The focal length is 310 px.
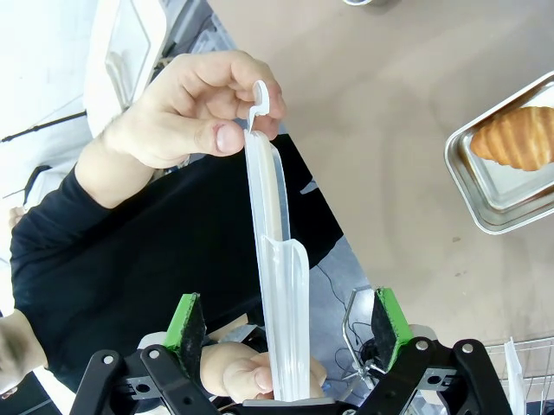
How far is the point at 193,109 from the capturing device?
21.3 cm

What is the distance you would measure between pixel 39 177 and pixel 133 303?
9.040 ft

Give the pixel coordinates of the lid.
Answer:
[281,286]

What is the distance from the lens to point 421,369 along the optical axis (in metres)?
0.08

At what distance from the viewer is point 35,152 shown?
2.24 metres

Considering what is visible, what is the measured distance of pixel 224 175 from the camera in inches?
23.58

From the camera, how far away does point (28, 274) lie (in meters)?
0.40

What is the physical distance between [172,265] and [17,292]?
0.30 metres

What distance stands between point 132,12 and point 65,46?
144.9 cm

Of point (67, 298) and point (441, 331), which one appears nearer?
point (67, 298)

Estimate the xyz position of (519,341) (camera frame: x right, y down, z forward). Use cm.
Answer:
(37.6, 20.5, 35.0)

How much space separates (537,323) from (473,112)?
0.32m

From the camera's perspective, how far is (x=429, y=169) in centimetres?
38.2

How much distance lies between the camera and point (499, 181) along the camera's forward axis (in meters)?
0.32

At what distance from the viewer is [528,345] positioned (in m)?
0.34

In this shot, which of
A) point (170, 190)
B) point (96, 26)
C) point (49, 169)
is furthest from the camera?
point (49, 169)

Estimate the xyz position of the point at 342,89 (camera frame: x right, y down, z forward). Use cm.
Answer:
(9.4, -17.4, 42.8)
